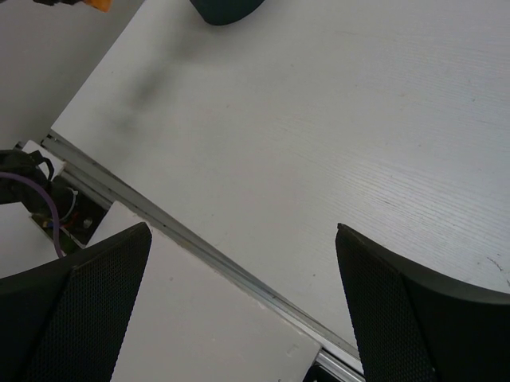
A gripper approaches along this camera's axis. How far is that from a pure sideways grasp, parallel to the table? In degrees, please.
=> 56 degrees
